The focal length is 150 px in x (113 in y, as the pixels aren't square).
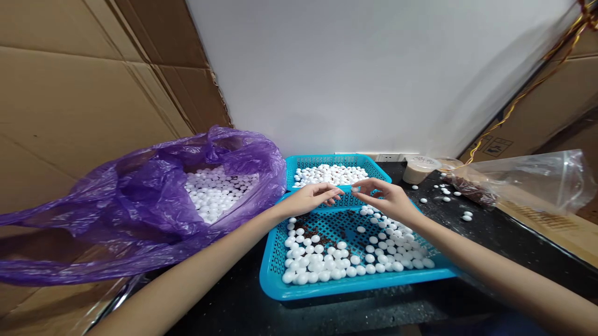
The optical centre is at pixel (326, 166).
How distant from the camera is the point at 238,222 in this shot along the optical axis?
24.9 centimetres

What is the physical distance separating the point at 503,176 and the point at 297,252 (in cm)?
71.5

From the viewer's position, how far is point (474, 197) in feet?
1.362

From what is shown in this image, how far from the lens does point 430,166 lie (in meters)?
0.416

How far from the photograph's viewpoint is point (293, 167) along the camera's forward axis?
489mm

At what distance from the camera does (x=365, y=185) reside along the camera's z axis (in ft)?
0.942

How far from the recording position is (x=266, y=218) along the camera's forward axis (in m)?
0.222

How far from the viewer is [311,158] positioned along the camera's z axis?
50.8 cm

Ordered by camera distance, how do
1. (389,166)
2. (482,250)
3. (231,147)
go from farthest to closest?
(389,166), (231,147), (482,250)

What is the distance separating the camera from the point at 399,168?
0.582 m

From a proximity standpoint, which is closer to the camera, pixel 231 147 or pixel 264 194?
pixel 264 194

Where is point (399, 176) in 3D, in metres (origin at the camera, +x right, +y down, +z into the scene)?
(0.252, 0.045, 0.516)

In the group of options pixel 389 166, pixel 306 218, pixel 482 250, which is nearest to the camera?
pixel 482 250

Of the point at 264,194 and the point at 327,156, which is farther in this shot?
the point at 327,156

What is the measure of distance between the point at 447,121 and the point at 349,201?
0.507 meters

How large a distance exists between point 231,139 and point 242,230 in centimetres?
36.2

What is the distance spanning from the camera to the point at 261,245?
0.769 ft

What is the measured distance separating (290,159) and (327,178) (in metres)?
0.151

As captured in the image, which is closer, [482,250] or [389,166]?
[482,250]

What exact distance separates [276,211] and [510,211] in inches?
22.61

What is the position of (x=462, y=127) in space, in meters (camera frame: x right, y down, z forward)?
(0.484, -0.186, 0.533)

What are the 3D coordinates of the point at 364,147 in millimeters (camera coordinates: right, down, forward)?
(145, -100, 570)

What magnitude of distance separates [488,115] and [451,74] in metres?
0.237
